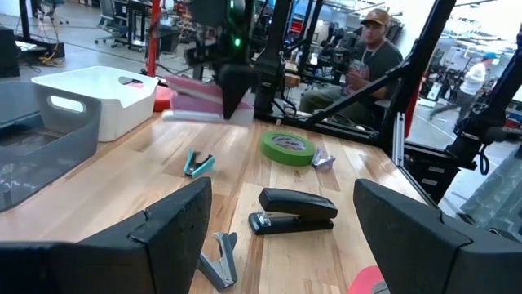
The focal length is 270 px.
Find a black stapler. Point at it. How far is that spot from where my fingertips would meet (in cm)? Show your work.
Where the fingertips would meet: at (287, 195), depth ≈ 11.0 cm
Black stapler: at (298, 211), depth ≈ 34.4 cm
Forward = object depth − fingertip depth = 34.4 − 11.0 = 23.4 cm
Right of the fingertips ≈ 3.6 cm
Down from the fingertips ≈ 6.2 cm
Total distance = √(forward² + right² + down²) = √(23.4² + 3.6² + 6.2²) = 24.5 cm
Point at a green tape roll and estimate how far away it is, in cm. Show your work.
Position in the image: (287, 148)
Opposite edges: (261, 140), (312, 157)
Span in the image = √((312 − 261)² + (157 − 140)²) = 54 px
Physical span ≈ 11.3 cm
Depth = focal length × physical span ÷ span in the image = 270 × 11.3 ÷ 54 = 56.5 cm
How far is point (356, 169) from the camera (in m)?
0.597
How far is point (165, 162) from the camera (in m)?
0.438
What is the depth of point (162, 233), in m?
0.067
